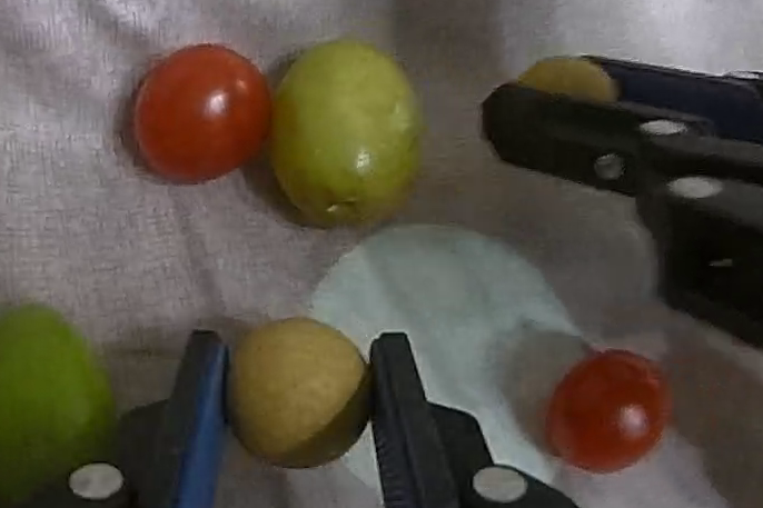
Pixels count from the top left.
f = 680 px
(1) Robot gripper fingers open to 20 mm: is the green fruit at column 345, row 141 narrow enough to fit between them?
Solution: nope
(2) Picture-wise, does getting the green fruit at column 345, row 141 to the yellow-green fruit at column 295, row 371 require moving it down or up?
Solution: down
